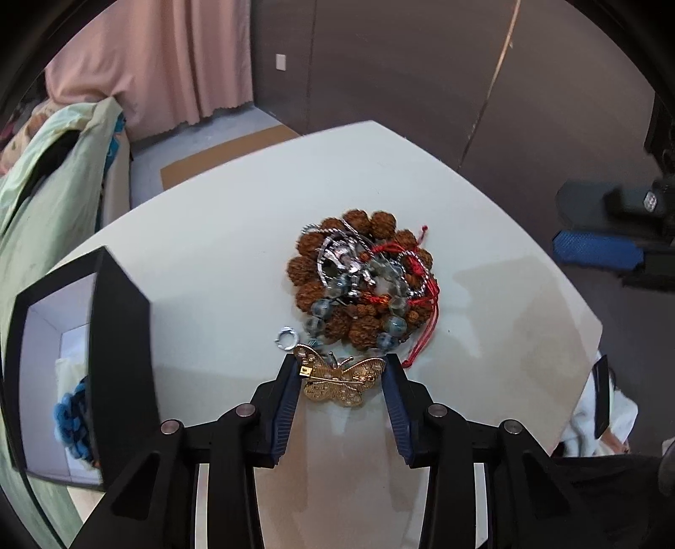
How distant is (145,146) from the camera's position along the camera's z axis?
104.0cm

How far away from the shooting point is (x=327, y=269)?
142 millimetres

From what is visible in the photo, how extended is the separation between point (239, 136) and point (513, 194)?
1220 mm

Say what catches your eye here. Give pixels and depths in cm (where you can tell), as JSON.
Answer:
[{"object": "white table", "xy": [211, 254], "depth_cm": 16.3}, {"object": "gold butterfly brooch", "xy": [338, 380], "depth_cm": 11.5}, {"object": "open black box", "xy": [122, 338], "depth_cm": 9.4}, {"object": "small silver ring", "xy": [287, 338]}]

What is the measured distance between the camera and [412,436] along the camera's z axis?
68mm

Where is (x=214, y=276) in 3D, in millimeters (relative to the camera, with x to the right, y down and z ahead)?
(-81, -11, 154)

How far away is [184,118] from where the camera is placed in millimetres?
1041

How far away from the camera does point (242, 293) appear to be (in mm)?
151

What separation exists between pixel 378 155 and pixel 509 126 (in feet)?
1.362

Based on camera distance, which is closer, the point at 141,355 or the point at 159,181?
the point at 141,355

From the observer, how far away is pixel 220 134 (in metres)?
1.090

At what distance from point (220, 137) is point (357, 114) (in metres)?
0.791

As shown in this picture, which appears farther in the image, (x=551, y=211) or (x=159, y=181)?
(x=159, y=181)

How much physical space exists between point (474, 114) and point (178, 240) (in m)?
0.627

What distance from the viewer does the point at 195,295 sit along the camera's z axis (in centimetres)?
14.7

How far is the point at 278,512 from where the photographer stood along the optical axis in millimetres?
91

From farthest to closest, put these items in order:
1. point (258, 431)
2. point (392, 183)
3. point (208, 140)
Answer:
point (208, 140), point (392, 183), point (258, 431)

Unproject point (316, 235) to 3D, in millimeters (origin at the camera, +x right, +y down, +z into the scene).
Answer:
(-14, -34, 149)
